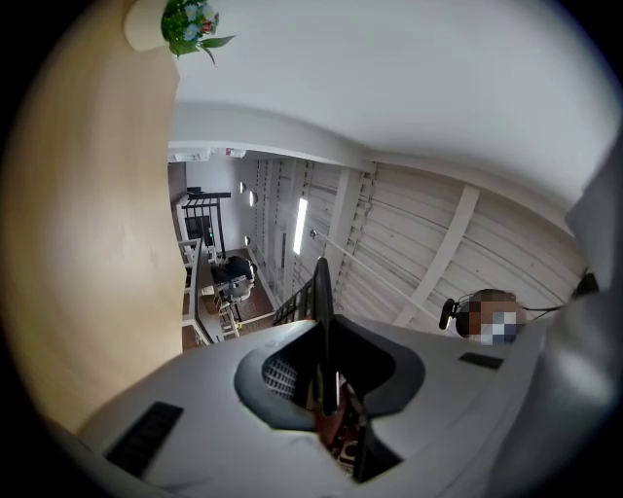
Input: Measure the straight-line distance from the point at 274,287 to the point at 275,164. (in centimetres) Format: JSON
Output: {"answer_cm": 446.2}
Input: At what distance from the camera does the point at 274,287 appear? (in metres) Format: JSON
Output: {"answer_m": 5.148}
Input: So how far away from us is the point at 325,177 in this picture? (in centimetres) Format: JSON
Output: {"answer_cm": 299.2}
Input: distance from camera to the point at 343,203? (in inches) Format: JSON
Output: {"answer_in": 89.2}
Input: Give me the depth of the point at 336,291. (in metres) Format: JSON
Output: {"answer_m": 3.355}
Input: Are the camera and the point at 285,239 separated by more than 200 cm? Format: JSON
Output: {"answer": true}
